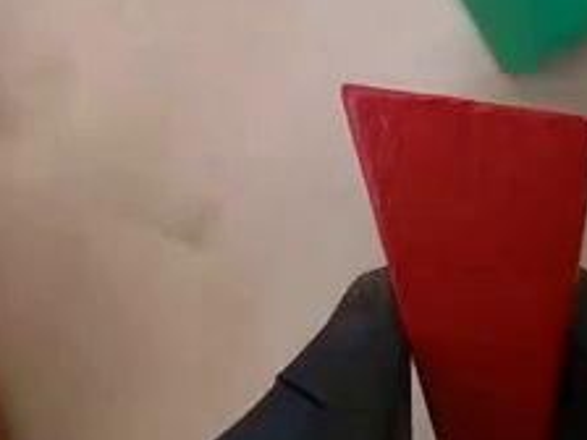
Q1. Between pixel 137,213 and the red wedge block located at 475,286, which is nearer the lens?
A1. The red wedge block located at 475,286.

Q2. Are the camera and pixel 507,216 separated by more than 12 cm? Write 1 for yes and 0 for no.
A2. 0

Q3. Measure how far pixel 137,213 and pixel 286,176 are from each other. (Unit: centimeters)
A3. 3.9 cm.

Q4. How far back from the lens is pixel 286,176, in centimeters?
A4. 20.2 cm.

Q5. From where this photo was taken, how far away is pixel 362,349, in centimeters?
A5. 8.2 cm.

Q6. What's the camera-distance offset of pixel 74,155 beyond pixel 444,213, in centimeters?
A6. 13.7 cm.

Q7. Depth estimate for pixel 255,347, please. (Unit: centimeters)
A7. 21.1 cm.

